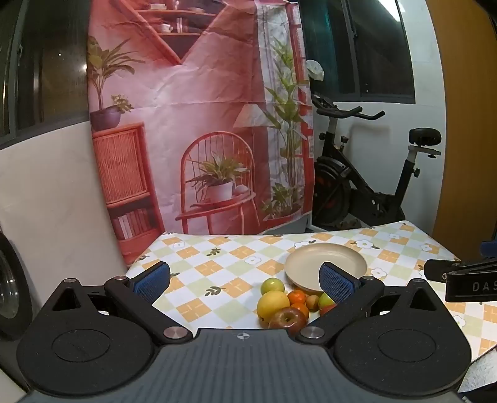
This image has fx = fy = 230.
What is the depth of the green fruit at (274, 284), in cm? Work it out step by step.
Real span ≈ 4.5 cm
Edges: (260, 287), (283, 283)
Span in the image = √((283 − 260)² + (287 − 283)²) = 23 px
Depth = focal length × real span ÷ span in the image = 230 × 4.5 ÷ 23 = 45.0 cm
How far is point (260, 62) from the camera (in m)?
1.046
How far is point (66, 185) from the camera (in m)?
0.890
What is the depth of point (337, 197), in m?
1.487
